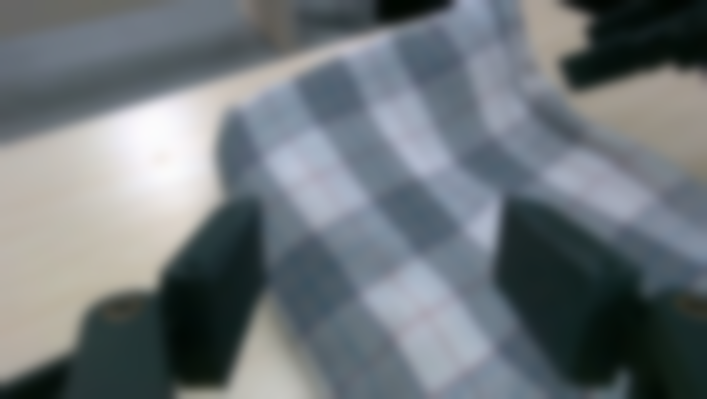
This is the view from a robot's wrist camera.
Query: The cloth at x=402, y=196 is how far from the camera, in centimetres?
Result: 23.3
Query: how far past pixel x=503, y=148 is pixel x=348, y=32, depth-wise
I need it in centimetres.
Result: 160.7
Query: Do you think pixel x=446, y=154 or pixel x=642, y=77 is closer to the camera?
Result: pixel x=446, y=154
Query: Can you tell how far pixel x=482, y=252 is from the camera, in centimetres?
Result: 22.0
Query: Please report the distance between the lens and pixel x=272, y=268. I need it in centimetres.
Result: 21.2
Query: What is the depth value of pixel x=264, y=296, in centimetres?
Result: 23.2
